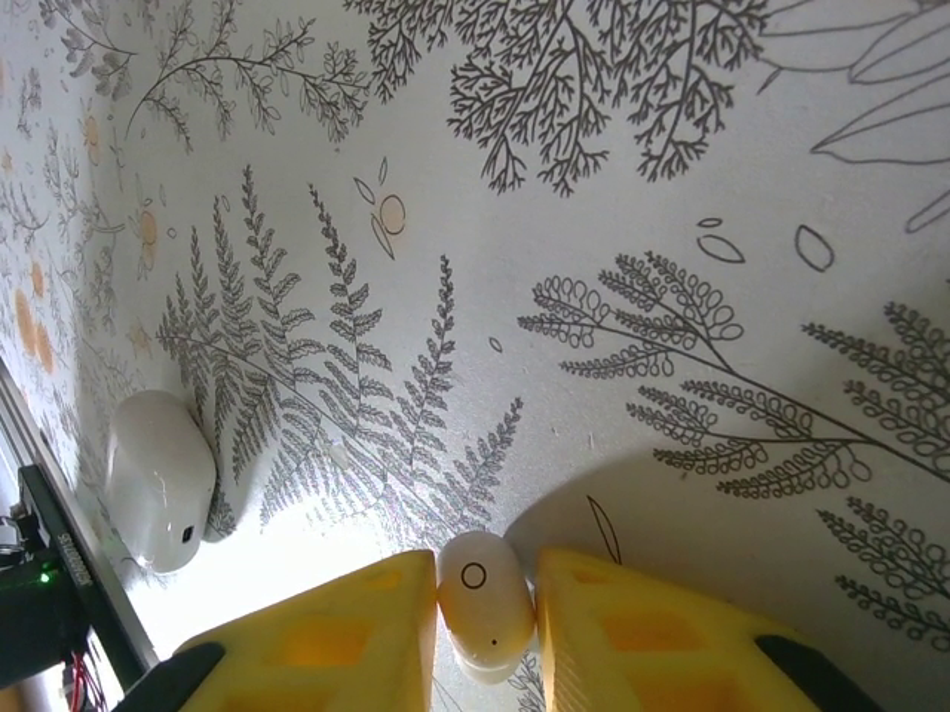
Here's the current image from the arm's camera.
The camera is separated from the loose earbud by 9 centimetres.
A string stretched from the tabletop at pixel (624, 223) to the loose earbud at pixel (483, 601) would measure 6 centimetres.
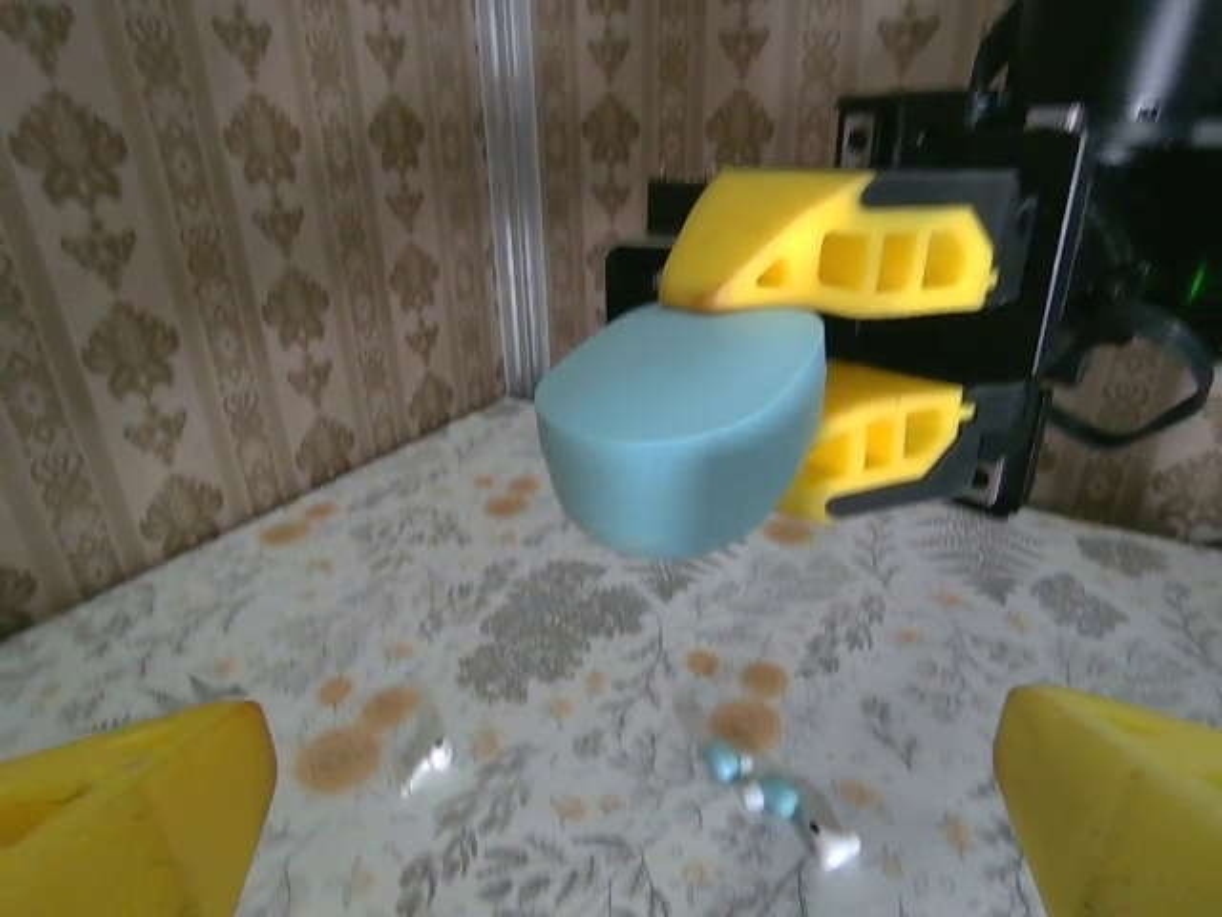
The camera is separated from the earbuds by 36 centimetres.
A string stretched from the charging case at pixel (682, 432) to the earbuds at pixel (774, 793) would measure 31 centimetres.
